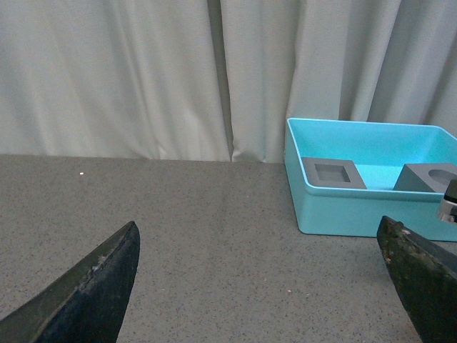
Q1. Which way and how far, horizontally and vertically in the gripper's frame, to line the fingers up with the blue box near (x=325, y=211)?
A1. 14 cm right, then 19 cm down.

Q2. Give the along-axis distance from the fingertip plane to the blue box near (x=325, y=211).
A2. 26 cm.

